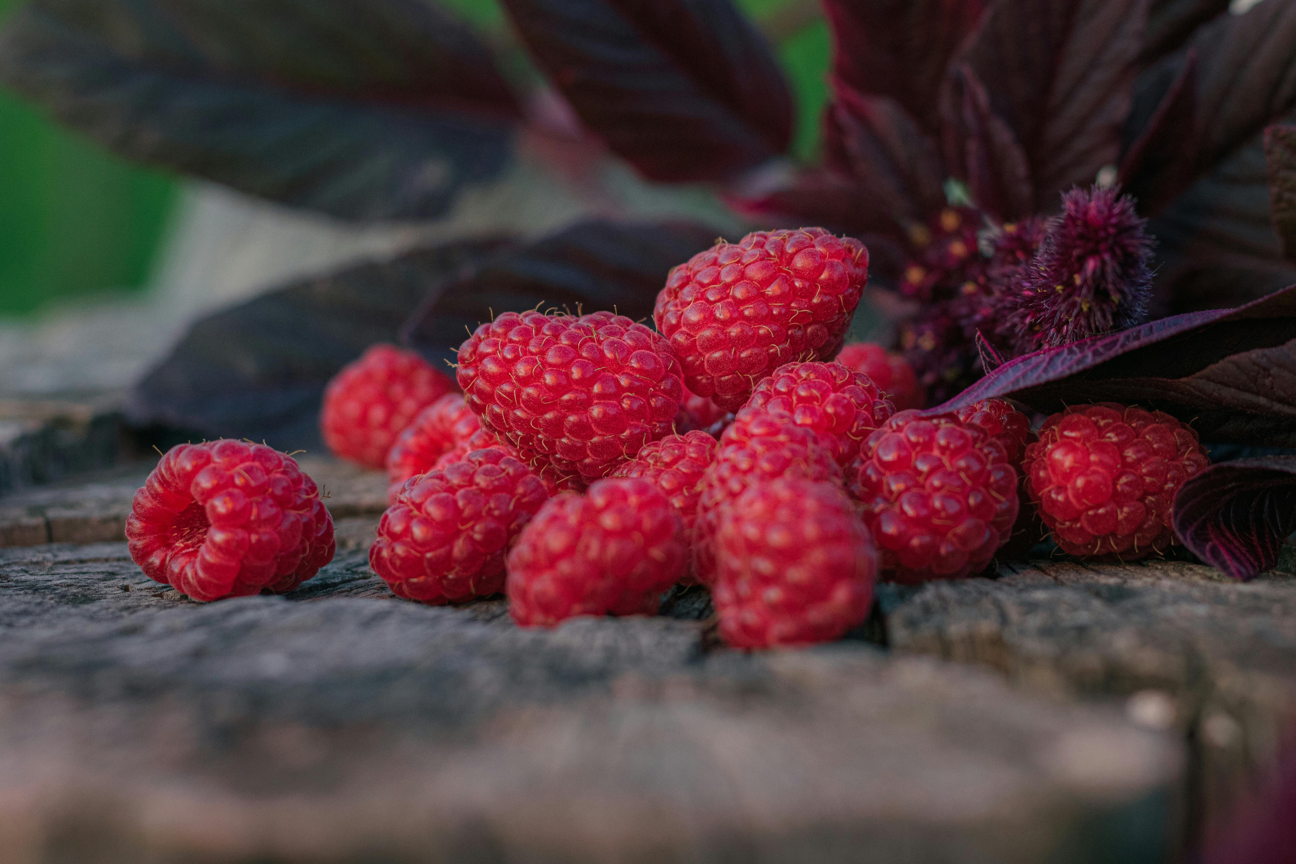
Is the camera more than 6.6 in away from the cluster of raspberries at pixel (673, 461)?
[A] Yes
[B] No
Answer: B
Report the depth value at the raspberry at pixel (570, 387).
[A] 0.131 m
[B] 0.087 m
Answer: A
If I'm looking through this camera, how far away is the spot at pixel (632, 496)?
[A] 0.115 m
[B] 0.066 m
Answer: A
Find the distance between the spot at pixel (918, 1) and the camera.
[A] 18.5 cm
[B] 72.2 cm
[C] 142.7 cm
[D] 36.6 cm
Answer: A
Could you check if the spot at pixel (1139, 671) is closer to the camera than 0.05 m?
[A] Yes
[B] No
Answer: B
